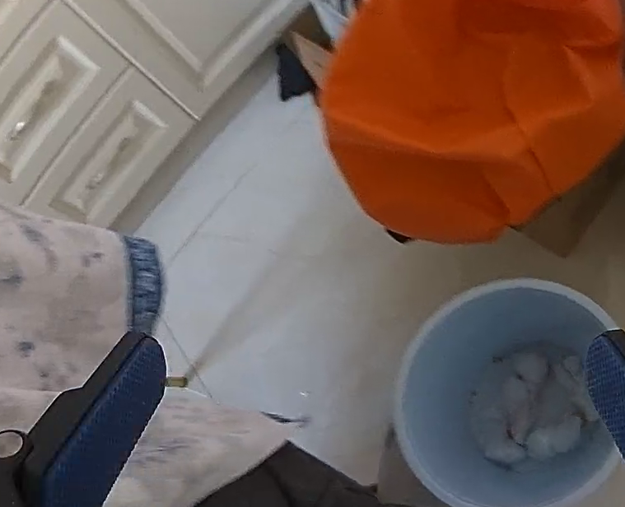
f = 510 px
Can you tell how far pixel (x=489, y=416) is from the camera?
63.8 centimetres
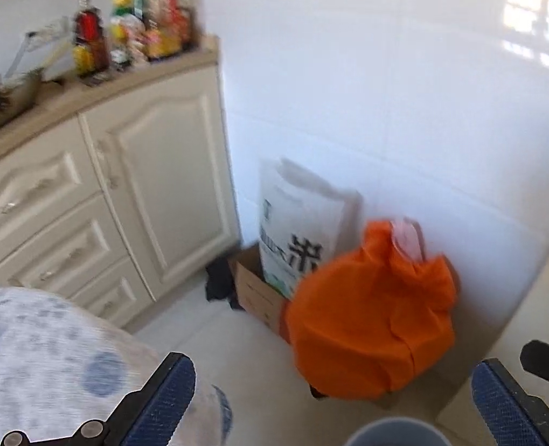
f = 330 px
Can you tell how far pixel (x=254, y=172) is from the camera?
100.2 centimetres
